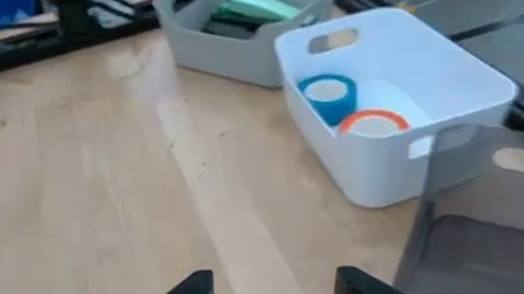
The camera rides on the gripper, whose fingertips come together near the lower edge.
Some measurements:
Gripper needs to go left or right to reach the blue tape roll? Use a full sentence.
Relative to the end effector, the blue tape roll falls on the right.
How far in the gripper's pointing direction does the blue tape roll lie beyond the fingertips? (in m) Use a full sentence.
In the gripper's forward direction, the gap from the tips to the blue tape roll measures 0.405m.
